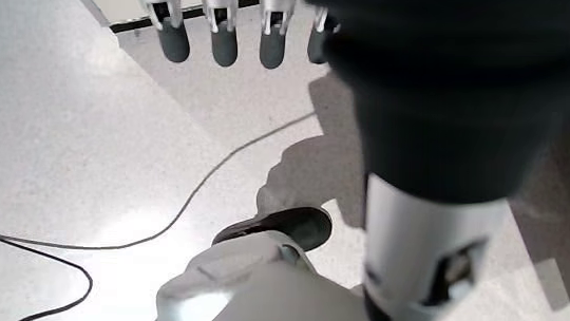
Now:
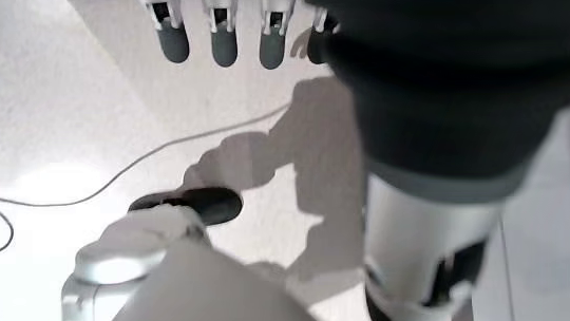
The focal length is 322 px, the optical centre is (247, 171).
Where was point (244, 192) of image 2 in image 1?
[326, 207]
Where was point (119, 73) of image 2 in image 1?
[179, 106]
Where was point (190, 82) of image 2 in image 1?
[250, 101]
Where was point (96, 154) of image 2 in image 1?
[170, 192]
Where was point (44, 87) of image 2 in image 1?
[112, 134]
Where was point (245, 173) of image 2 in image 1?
[326, 186]
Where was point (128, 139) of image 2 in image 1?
[198, 172]
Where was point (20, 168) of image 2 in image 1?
[101, 219]
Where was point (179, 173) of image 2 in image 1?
[256, 198]
